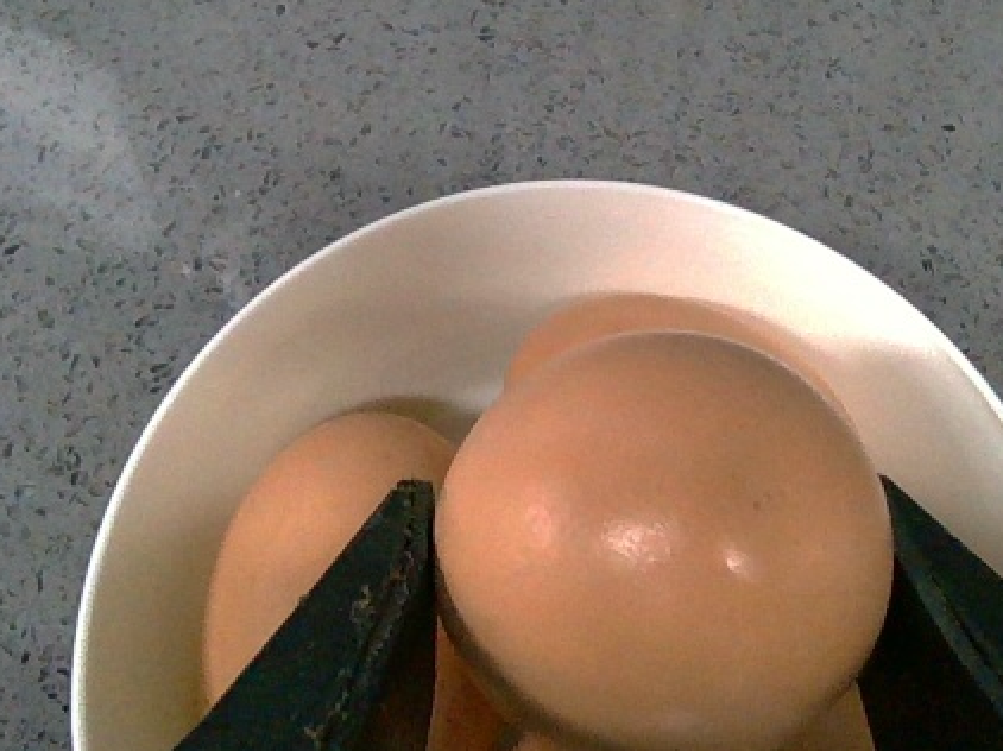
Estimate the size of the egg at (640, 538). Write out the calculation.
Actual size ≈ 3.9 cm
Edges: (453, 468), (878, 627)
Size in the image = √((878 - 453)² + (627 - 468)²) = 454 px
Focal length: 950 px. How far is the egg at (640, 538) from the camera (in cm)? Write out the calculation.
Depth = focal length × actual size / size in the image = 950 × 3.9 / 454 = 8.2 cm
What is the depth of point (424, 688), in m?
0.09
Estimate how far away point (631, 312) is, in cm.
13.2
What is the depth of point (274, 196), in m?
0.20
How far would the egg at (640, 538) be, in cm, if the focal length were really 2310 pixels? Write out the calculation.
Depth = focal length × actual size / size in the image = 2310 × 3.9 / 454 = 19.8 cm
